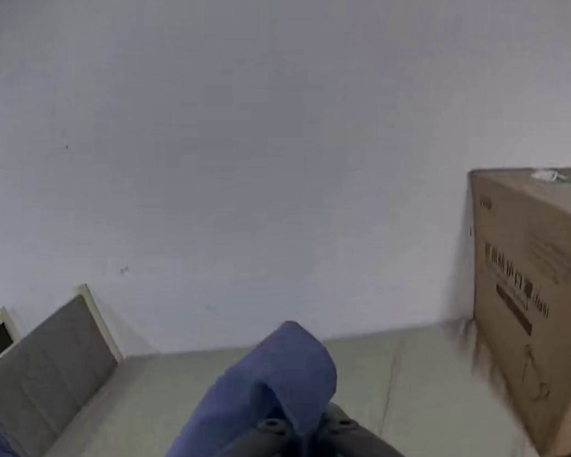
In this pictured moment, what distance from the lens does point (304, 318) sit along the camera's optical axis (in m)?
1.048

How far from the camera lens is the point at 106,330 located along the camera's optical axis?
1226mm

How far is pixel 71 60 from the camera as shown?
919mm

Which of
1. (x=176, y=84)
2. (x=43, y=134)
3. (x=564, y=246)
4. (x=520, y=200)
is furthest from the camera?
(x=43, y=134)

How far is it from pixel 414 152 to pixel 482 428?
2.464ft

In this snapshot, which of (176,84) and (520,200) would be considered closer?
(520,200)

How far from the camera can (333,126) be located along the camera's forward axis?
864 millimetres

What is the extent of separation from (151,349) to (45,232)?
733 mm

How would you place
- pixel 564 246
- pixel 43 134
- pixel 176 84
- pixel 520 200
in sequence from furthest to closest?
pixel 43 134 > pixel 176 84 > pixel 520 200 > pixel 564 246

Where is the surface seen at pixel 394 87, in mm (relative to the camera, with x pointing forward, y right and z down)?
(799, 297, -409)

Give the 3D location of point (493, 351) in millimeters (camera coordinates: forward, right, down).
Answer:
(731, 616, 344)

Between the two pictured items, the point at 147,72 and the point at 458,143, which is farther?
the point at 147,72

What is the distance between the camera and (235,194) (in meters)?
0.972

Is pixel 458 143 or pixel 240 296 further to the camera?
pixel 240 296

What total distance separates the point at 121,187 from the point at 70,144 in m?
0.309

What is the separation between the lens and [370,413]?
26.21 inches

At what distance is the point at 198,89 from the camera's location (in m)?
0.895

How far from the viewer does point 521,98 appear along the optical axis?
0.717 meters

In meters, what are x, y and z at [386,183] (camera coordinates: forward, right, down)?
(0.883, 0.293, -0.139)

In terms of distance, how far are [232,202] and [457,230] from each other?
0.713 meters

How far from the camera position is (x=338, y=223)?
0.942m

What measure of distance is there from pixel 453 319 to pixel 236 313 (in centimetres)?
78.3

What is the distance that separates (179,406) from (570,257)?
1091 millimetres
